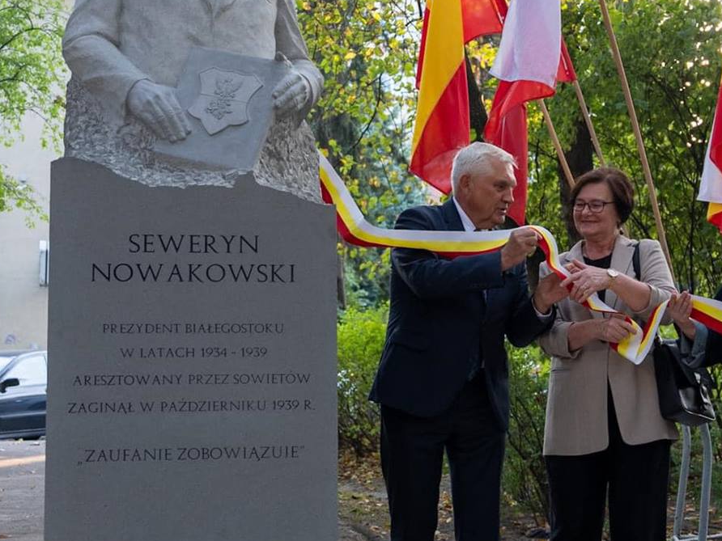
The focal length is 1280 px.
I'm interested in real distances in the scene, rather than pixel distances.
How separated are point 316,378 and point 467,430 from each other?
537 millimetres

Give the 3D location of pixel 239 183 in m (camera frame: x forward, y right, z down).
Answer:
(4.21, -0.39, -0.29)

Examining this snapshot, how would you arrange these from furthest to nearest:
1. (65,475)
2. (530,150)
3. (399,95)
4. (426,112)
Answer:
(399,95) > (530,150) > (426,112) > (65,475)

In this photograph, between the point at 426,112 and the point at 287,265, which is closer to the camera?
the point at 287,265

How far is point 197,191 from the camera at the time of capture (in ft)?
13.7

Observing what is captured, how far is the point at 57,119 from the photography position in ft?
80.1

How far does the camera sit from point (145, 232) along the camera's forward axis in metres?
4.15

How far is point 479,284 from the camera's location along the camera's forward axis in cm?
407

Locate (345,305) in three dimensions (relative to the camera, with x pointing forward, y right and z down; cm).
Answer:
(2195, -26, 59)

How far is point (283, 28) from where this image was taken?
4.80 m

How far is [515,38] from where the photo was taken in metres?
5.45

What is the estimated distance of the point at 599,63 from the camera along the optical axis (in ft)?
27.1

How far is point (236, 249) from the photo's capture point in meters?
4.19

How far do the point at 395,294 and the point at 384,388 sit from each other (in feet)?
1.12

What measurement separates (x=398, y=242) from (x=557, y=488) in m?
1.04

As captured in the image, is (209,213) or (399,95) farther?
(399,95)

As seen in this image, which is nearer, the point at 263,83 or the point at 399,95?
the point at 263,83

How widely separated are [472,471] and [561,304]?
2.24ft

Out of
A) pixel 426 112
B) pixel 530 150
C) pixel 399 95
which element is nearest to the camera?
pixel 426 112

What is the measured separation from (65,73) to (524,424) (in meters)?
21.3

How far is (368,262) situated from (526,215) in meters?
4.11

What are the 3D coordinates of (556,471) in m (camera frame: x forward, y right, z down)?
(4.44, 0.68, 0.70)

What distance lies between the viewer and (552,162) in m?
9.14
